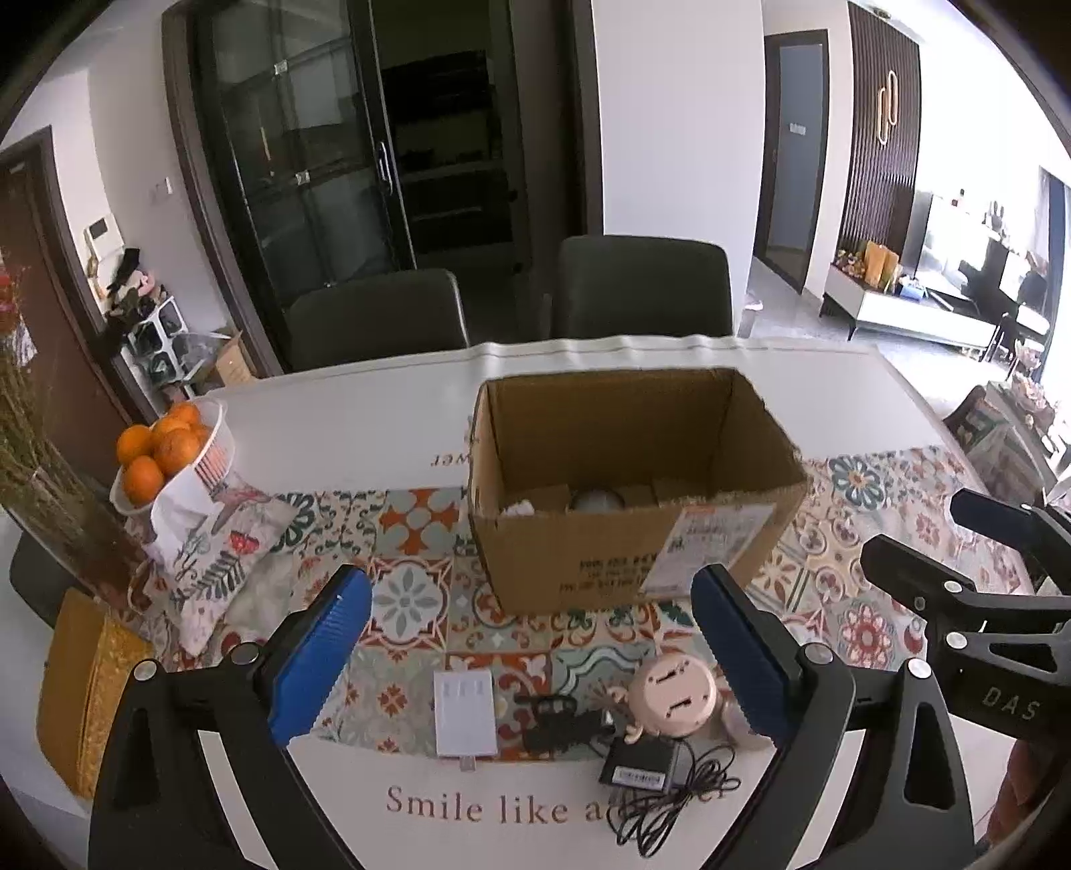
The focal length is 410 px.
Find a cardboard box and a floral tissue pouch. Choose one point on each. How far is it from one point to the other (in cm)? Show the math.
Cardboard box: pixel (689, 445), depth ≈ 40.5 cm
Floral tissue pouch: pixel (225, 548), depth ≈ 35.9 cm
Offset in the image plane ≈ 52.0 cm
Depth offset = 40.5 - 35.9 = 4.6 cm
Straight-line distance = sqrt(offset in the image plane^2 + depth offset^2) = sqrt(52.0^2 + 4.6^2) = 52.2 cm
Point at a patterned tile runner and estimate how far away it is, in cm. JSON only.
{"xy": [436, 614], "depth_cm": 36.3}
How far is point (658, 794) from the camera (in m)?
0.215
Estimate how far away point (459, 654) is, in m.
0.334
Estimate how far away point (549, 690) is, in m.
0.306
